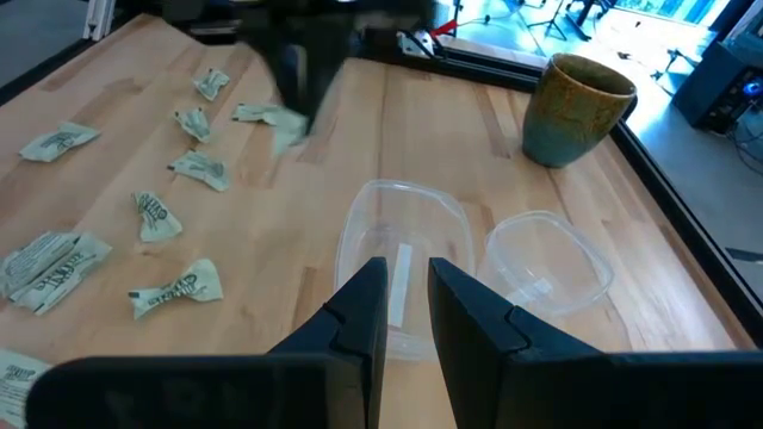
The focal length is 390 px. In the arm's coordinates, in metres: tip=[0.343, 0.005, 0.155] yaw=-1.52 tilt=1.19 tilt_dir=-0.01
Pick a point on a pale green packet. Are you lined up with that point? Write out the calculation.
Pale green packet: pixel (45, 148)
Going straight down, the gripper lands: below the image
Error right in the image ≈ -0.286 m
Error up in the image ≈ 0.218 m
Image right, in the arm's axes = (cos(yaw), sin(yaw)) = (cos(-1.52), sin(-1.52)) = (0.051, -0.999)
Image up, in the arm's axes = (-sin(yaw), cos(yaw)) = (0.999, 0.051)
Move = error right * image right + error up * image up = -0.286 * (0.051, -0.999) + 0.218 * (0.999, 0.051) = (0.203, 0.297) m
New position = tip + move = (0.343, 0.005) + (0.203, 0.297) = (0.546, 0.302) m
Distance to move = sqrt(0.203^2 + 0.297^2) = 0.360 m
Lined up (within 0.02 m)? 0.360 >= 0.02, so no
